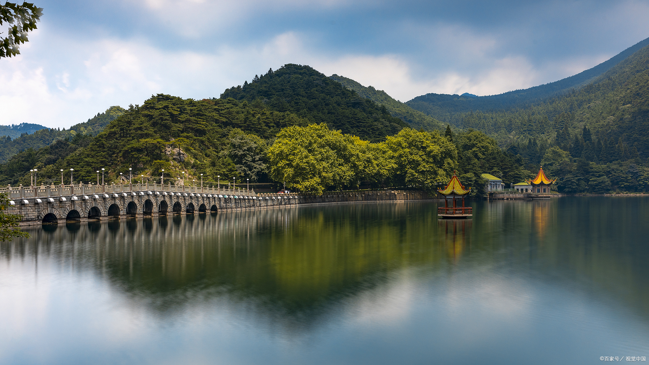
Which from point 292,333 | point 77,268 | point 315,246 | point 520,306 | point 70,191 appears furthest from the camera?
point 70,191

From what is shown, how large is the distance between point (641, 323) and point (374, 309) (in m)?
11.4

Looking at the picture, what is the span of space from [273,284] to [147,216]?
42368 millimetres

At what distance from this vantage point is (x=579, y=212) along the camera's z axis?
252 feet

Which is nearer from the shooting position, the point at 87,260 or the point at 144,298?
the point at 144,298

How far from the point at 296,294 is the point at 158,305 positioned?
22.1 ft

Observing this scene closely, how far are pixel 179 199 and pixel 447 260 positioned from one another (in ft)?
148

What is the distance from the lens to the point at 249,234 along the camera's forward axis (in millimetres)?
46656

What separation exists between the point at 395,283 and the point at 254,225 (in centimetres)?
3266

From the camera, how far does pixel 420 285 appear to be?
83.5ft

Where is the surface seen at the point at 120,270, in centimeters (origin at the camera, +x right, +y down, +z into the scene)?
(-1336, 577, 2948)

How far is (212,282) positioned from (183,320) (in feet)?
20.7

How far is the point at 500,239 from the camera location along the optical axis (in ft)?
143

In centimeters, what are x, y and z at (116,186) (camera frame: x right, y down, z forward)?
(-2524, 48, 5453)

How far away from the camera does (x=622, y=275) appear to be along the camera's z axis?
1092 inches

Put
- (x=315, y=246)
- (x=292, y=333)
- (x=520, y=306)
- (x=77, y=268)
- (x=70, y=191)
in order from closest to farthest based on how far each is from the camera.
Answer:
(x=292, y=333) → (x=520, y=306) → (x=77, y=268) → (x=315, y=246) → (x=70, y=191)

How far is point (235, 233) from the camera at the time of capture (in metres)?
47.2

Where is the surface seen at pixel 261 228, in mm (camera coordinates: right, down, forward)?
(-7331, 5336, 52375)

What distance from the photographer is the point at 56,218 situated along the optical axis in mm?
48406

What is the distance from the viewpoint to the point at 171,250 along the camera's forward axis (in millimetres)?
36344

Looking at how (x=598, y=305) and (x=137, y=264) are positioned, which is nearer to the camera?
(x=598, y=305)

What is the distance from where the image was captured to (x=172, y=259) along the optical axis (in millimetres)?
33062
